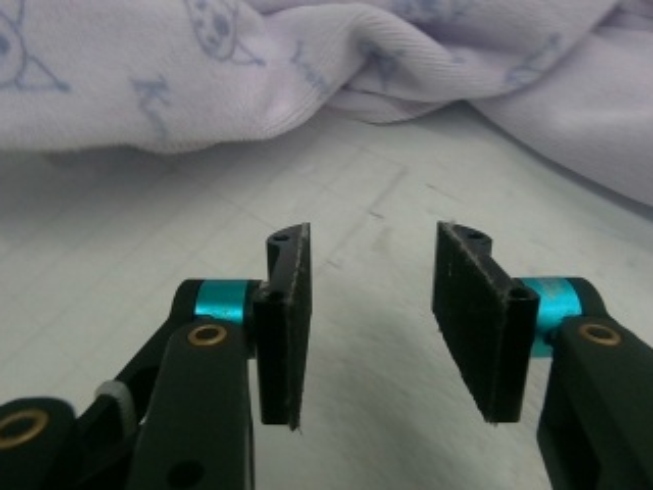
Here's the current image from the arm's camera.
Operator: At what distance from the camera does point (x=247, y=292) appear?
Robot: The depth is 3.2 inches.
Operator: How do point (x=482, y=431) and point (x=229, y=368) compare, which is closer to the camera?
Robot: Point (x=229, y=368) is the nearer one.
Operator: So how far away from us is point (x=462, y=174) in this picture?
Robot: 6.2 inches from the camera.
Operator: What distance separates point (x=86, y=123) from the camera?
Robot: I'd say 5.2 inches.
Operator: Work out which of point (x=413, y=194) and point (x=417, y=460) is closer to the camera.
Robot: Closer: point (x=417, y=460)
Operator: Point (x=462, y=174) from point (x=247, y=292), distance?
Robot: roughly 4.1 inches
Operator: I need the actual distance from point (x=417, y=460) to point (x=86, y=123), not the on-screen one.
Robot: Estimated: 5.2 inches.
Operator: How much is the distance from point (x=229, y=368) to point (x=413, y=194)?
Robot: Best guess: 4.3 inches.
